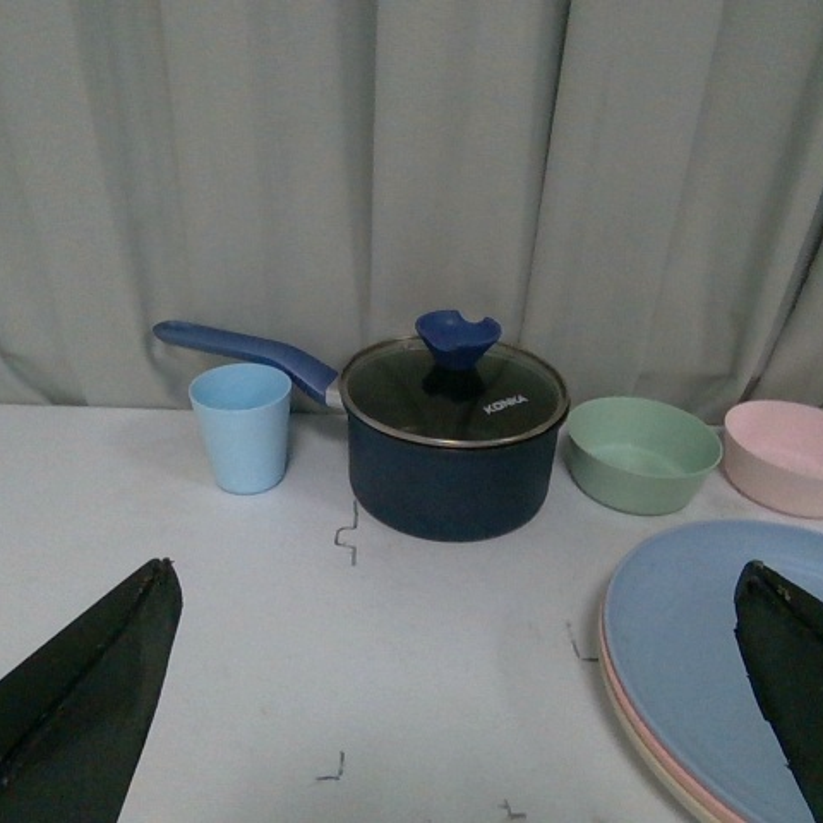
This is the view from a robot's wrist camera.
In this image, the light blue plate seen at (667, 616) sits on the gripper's right.
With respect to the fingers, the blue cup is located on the left.
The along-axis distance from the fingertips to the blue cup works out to 35.2 cm.
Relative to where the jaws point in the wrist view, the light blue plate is 24.6 cm down.
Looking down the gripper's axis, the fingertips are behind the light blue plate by 22.7 cm.
